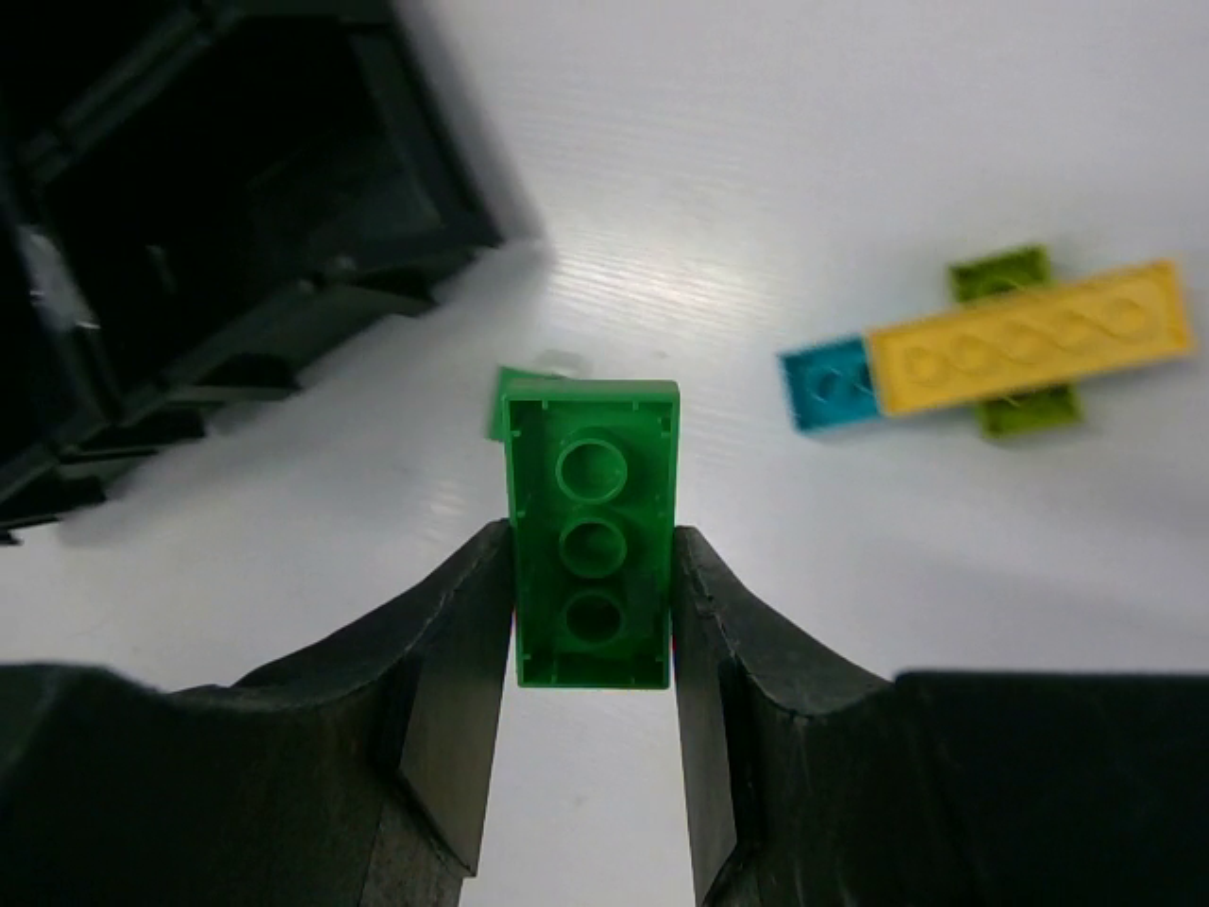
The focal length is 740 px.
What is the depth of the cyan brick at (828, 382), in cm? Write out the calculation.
Physical size: about 3.3 cm
Endpoints: (819, 343), (839, 428)
Size in the image = sqrt((839 - 819)^2 + (428 - 343)^2) = 87 px
Distance = focal length * physical size / size in the image = 740 * 3.3 / 87 = 28.1 cm
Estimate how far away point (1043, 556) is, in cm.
27.8
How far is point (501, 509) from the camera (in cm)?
34.9
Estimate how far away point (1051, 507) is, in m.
0.277
